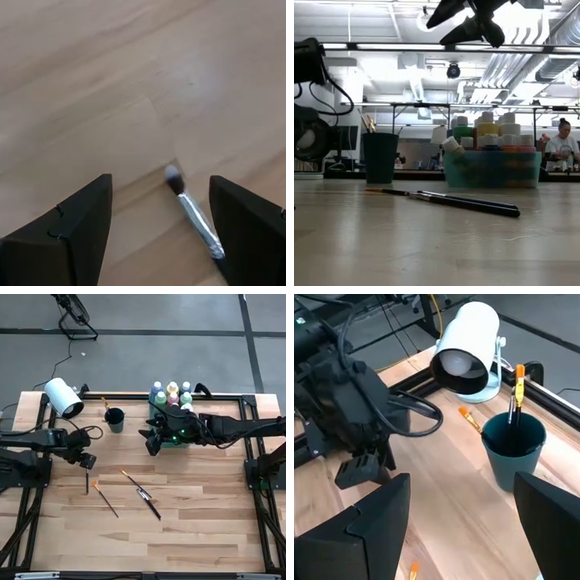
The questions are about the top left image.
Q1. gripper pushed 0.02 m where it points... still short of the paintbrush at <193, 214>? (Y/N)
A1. N.

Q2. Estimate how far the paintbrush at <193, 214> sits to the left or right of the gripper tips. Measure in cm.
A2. Right 1.7 cm.

